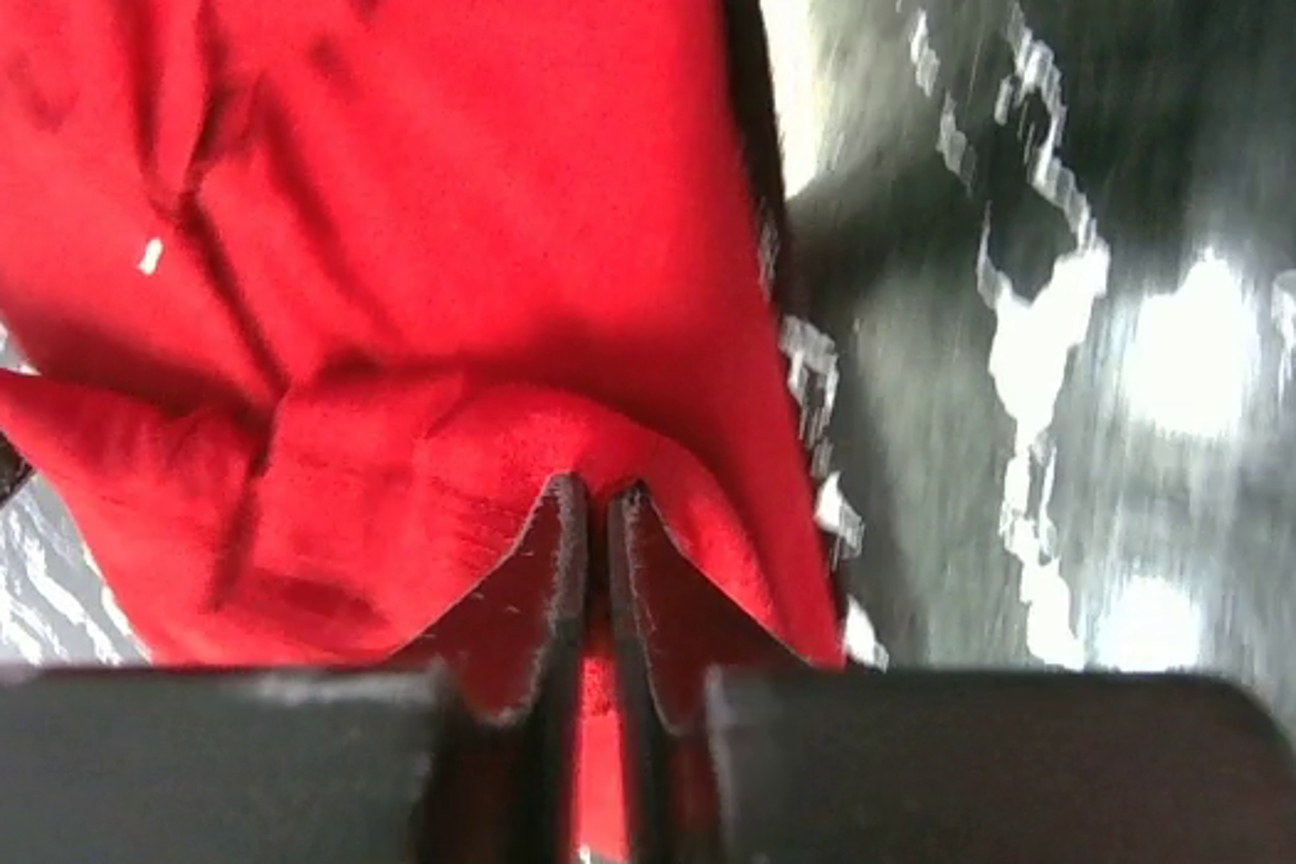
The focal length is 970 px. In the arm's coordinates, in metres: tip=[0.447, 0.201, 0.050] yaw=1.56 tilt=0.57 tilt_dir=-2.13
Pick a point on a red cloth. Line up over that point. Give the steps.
Red cloth: at (349, 35)
Going straight down, the gripper lands at: (682, 395)
Error right in the image ≈ -0.063 m
Error up in the image ≈ 0.055 m
Image right, in the arm's axes = (cos(yaw), sin(yaw)) = (cos(1.56), sin(1.56)) = (0.011, 1.000)
Image up, in the arm's axes = (-sin(yaw), cos(yaw)) = (-1.000, 0.011)
Move = error right × image right + error up × image up = -0.063 × (0.011, 1.000) + 0.055 × (-1.000, 0.011) = (-0.056, -0.062) m
Target = tip + move = (0.447, 0.201) + (-0.056, -0.062) = (0.391, 0.139) m
Distance to move = √((-0.056)² + (-0.062)²) = 0.084 m
Lined up before moving (within 0.02 m)? 0.084 ≥ 0.02, so no
